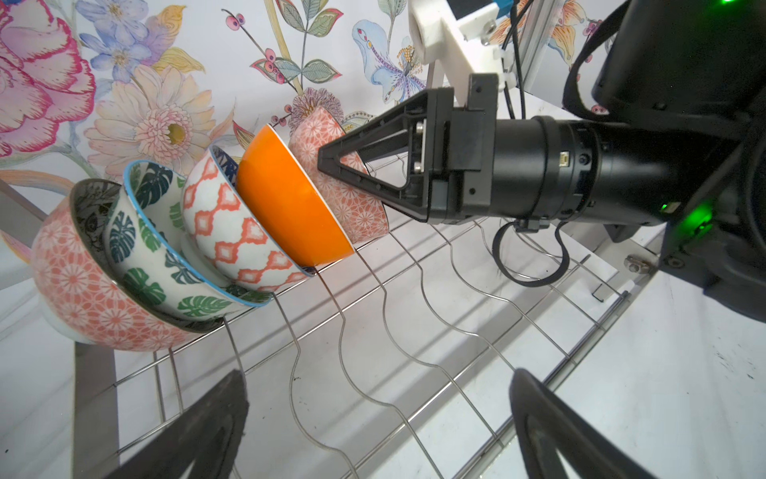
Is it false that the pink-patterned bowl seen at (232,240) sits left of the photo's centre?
no
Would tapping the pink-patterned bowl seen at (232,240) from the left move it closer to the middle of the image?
yes
